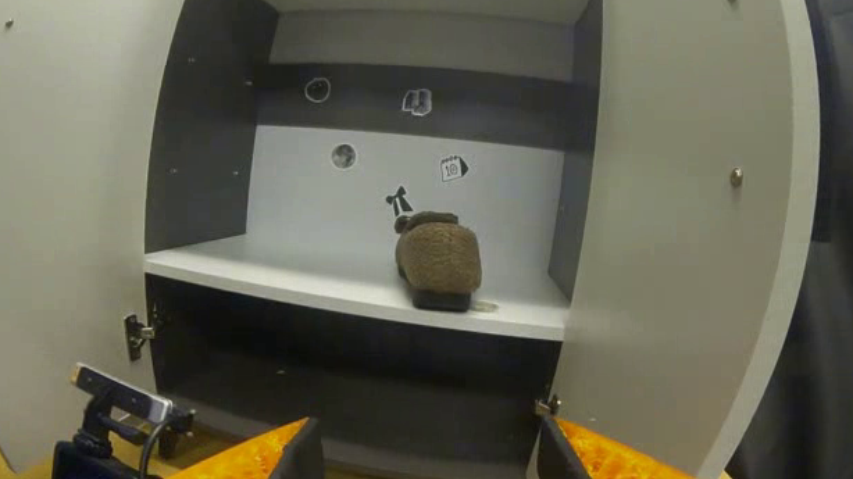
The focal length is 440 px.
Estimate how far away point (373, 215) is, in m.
0.675
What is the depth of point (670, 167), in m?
0.216
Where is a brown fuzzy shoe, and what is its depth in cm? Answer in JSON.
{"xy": [435, 247], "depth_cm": 40.0}
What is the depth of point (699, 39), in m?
0.174
